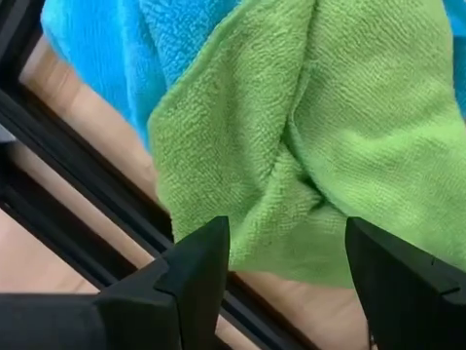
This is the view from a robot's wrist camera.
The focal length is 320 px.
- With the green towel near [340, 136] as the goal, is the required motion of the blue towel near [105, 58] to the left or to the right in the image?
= right
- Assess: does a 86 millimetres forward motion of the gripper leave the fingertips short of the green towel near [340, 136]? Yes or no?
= no
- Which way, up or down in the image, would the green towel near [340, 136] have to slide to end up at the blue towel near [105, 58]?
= up
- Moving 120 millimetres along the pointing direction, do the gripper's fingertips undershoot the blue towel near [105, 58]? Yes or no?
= no
